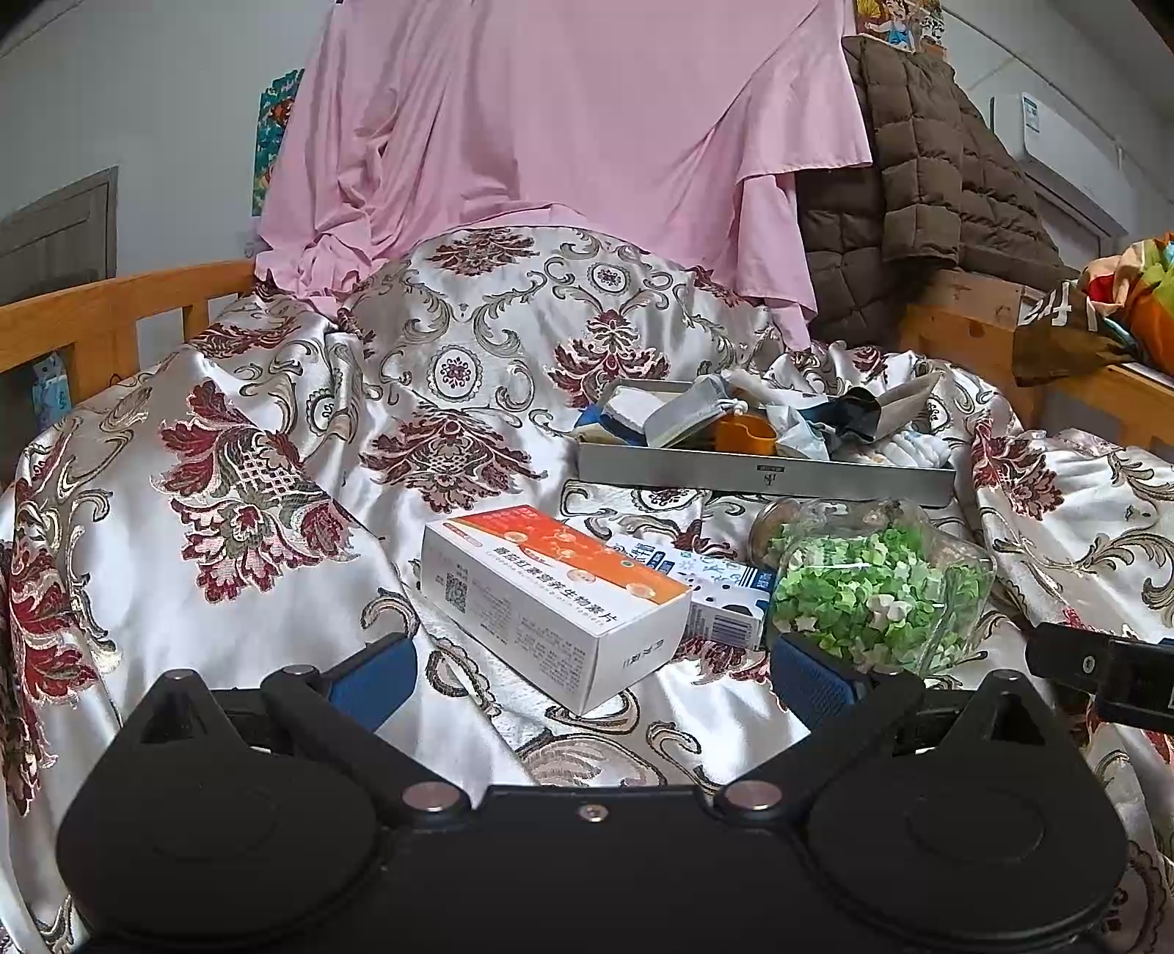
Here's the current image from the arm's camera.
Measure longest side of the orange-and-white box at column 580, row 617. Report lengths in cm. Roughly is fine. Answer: 14cm, roughly.
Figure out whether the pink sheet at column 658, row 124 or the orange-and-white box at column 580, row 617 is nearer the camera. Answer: I'd say the orange-and-white box.
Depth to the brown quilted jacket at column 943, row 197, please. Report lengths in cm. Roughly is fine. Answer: Looks like 63cm.
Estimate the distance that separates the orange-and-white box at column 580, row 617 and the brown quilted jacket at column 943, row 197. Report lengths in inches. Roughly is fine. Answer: It's about 34in.
